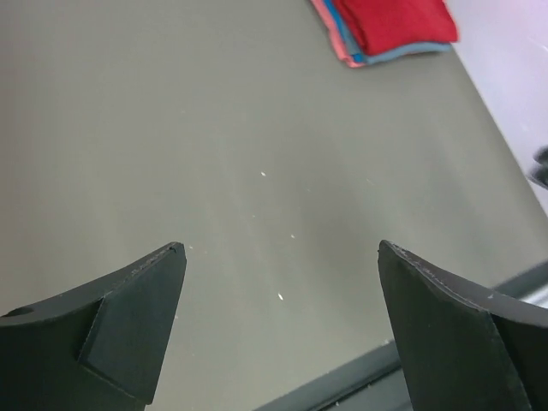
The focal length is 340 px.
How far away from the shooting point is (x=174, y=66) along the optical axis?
1.763ft

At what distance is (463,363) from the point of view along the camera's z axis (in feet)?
0.258

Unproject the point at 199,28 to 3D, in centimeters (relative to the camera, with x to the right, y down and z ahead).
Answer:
(-13.5, -30.6, 57.2)

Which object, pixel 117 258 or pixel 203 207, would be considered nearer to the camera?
pixel 117 258

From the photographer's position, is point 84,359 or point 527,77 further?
point 527,77

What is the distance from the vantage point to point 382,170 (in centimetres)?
57.9

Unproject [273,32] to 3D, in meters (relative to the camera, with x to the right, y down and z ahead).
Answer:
(-0.009, -0.319, 0.609)

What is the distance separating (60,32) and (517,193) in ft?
2.774

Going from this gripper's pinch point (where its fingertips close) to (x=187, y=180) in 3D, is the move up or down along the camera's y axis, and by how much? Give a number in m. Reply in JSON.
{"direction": "up", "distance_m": 0.057}

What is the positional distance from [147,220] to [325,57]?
432 millimetres

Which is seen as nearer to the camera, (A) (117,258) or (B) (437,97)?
(A) (117,258)

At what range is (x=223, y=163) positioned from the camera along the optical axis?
1.670ft

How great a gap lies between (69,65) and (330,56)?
0.437m

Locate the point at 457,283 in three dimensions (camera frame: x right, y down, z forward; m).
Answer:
(0.052, 0.023, 0.096)

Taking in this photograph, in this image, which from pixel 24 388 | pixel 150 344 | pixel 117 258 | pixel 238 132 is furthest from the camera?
pixel 238 132

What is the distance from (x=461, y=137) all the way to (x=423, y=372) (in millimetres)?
656

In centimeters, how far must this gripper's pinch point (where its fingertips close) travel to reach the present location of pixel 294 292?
34.8

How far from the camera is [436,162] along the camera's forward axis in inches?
24.16

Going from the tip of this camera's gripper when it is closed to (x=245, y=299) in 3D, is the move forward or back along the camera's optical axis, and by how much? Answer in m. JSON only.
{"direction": "forward", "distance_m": 0.312}

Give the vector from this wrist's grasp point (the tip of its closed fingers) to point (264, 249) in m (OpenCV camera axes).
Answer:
(-0.022, 0.044, 0.337)

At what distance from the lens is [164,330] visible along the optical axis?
125mm

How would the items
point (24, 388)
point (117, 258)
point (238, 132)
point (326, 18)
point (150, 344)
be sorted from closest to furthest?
1. point (24, 388)
2. point (150, 344)
3. point (117, 258)
4. point (238, 132)
5. point (326, 18)

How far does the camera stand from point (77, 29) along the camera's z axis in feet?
1.689

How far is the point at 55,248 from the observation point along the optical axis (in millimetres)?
420

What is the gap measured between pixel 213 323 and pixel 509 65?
2.499 feet

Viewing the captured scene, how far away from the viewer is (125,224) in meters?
0.449

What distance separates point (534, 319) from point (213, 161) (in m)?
0.471
